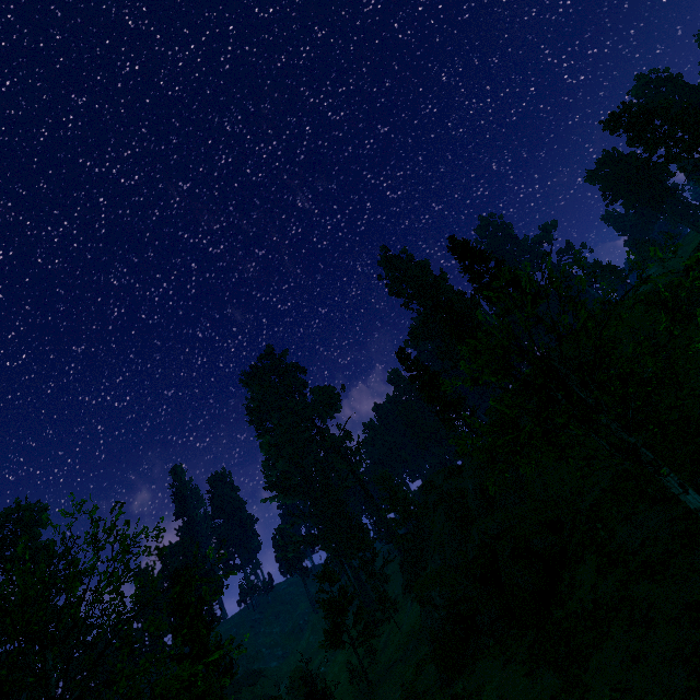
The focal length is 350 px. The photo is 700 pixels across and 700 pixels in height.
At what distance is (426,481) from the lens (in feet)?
142

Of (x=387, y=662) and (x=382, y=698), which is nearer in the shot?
(x=382, y=698)

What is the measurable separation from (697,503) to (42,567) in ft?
77.9

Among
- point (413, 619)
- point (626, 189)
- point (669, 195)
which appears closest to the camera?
point (413, 619)

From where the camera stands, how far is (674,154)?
4222cm

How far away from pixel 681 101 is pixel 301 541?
12135cm

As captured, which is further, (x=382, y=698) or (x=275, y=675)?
(x=275, y=675)

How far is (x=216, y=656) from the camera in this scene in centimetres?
1502

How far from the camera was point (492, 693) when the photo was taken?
16594 mm

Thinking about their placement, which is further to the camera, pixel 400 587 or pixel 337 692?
pixel 400 587

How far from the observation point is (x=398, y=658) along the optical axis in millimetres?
34656

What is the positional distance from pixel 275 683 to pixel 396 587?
32905 millimetres

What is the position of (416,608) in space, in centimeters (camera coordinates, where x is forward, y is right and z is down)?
(4625, 874, 3418)

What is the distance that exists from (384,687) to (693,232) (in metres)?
93.6

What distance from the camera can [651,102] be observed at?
4400cm

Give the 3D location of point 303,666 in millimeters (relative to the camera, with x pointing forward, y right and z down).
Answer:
(59531, -7906, 53857)

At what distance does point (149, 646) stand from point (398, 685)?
75027mm

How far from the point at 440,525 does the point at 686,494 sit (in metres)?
30.0

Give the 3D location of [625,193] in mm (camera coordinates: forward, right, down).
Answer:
(72250, 56784, -32400)

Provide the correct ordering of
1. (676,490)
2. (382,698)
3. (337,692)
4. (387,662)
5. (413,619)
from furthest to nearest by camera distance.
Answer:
(337,692)
(413,619)
(387,662)
(382,698)
(676,490)

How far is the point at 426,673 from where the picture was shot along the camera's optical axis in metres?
26.5

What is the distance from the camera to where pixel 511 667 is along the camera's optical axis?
56.4 feet

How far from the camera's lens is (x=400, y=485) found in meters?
61.1
